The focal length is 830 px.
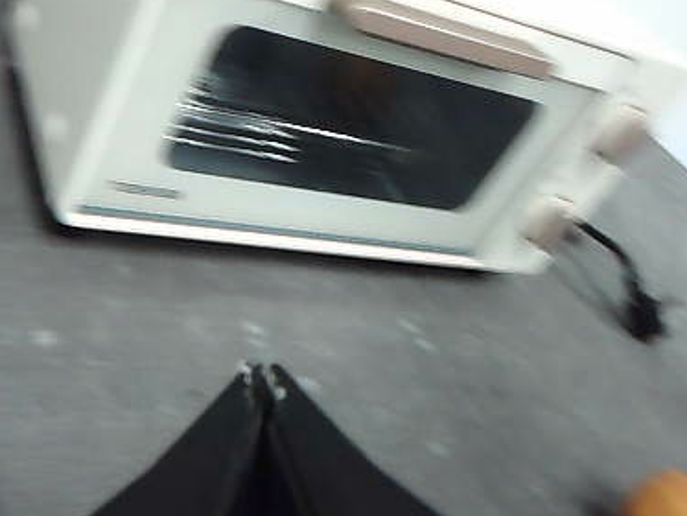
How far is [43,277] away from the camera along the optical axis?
0.424 m

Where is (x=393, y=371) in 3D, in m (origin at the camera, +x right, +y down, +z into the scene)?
(0.029, 0.068, 0.510)

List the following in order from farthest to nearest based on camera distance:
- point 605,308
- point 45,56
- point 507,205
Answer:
point 605,308
point 507,205
point 45,56

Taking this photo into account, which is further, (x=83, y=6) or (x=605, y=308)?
(x=605, y=308)

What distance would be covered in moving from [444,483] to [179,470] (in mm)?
383

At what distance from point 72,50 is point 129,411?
188 mm

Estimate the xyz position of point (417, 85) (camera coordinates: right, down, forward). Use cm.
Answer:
(4.0, -9.4, 46.0)

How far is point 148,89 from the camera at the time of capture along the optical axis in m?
0.385

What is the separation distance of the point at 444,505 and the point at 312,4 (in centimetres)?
26.1

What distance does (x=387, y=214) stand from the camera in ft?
1.744

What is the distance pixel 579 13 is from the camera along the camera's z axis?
51.0 cm

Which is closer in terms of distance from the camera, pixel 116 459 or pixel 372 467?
pixel 372 467

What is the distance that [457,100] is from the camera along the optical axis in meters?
0.482

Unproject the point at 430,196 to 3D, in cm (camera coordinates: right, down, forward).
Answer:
(5.5, -3.9, 53.7)

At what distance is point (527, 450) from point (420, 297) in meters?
0.125

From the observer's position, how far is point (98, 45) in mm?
391

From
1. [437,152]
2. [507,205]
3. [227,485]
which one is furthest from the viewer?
[507,205]

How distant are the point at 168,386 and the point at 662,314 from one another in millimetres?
439

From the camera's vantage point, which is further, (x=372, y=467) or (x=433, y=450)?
(x=433, y=450)

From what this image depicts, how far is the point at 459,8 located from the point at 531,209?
192mm

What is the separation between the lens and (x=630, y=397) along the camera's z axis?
0.621 metres

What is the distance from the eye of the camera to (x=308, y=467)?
96mm

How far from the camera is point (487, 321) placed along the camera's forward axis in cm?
60.5
